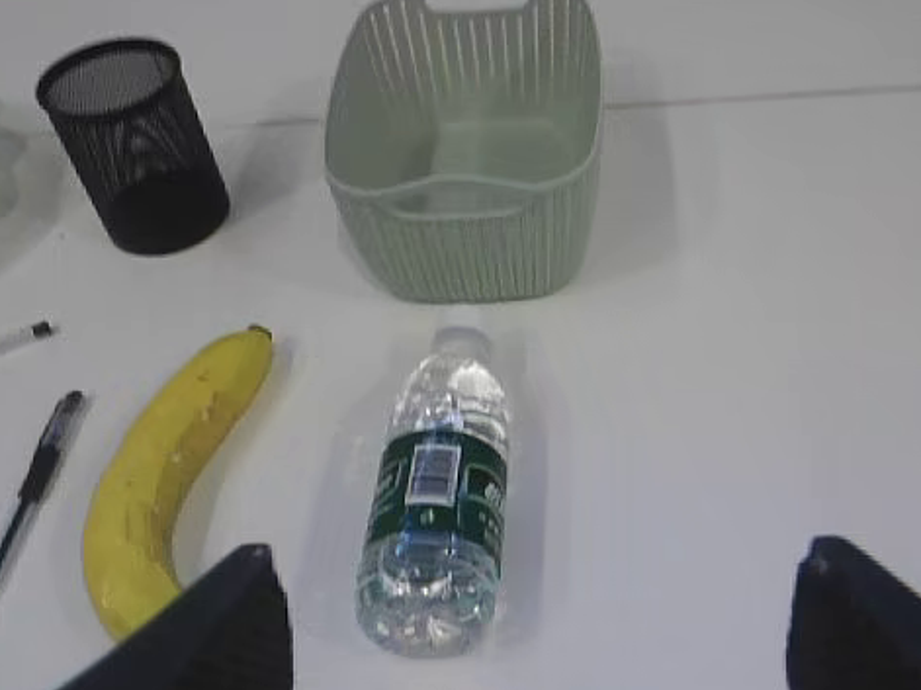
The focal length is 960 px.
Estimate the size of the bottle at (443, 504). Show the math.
True size ~ 16.6 cm
Edge pixels: (413, 655), (478, 331)
Size in pixels = sqrt((478 - 413)**2 + (655 - 331)**2) = 330 px
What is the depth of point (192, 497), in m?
0.49
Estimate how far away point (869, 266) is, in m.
0.56
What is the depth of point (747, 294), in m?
0.56
